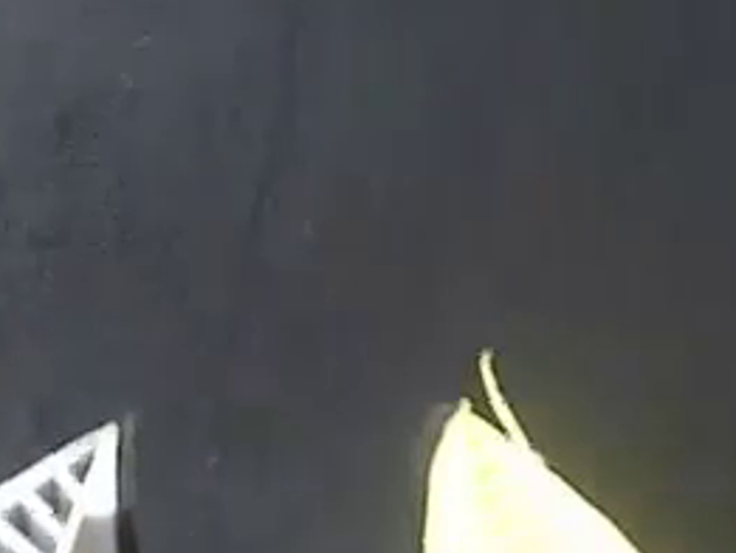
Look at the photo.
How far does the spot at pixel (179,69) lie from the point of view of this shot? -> 30.4 cm.
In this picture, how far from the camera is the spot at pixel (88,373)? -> 27.9 cm.
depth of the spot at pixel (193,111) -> 30.1 cm.
